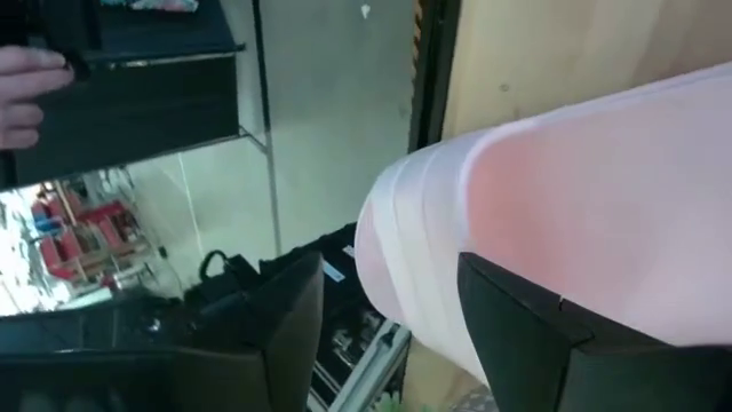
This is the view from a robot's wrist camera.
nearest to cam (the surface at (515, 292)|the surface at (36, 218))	The surface at (515, 292)
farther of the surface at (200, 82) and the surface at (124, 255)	The surface at (124, 255)
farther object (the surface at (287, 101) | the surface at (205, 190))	The surface at (205, 190)
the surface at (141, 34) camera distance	1.64 metres
